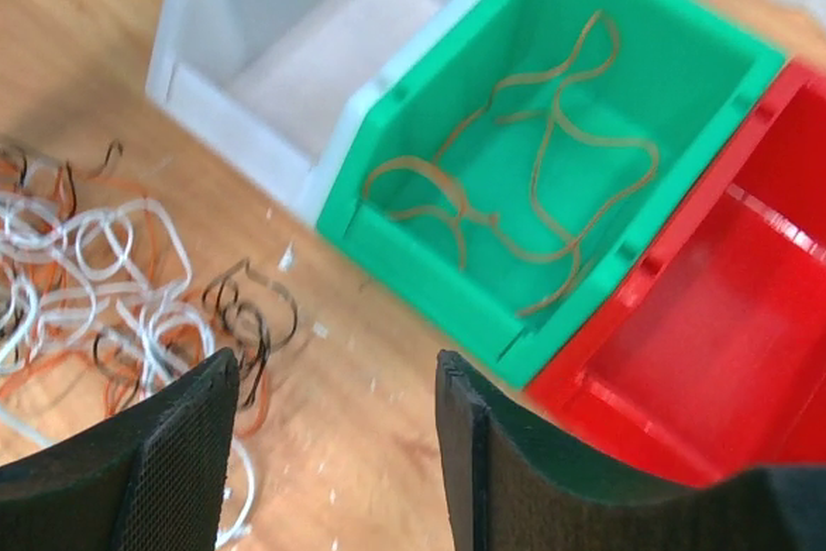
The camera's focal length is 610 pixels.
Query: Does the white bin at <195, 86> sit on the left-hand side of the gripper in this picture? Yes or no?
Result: yes
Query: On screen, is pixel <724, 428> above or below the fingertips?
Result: Pixel <724, 428> appears below the fingertips in the photo.
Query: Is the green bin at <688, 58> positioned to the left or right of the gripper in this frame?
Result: Confirmed: right.
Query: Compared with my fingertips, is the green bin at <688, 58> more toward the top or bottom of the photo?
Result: The green bin at <688, 58> is nearer the top of the photo than the fingertips.
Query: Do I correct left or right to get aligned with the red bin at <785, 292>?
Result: Hmm, right.
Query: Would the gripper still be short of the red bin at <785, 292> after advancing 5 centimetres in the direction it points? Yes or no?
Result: yes
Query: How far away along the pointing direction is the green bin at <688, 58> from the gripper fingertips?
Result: About 18.1 centimetres.
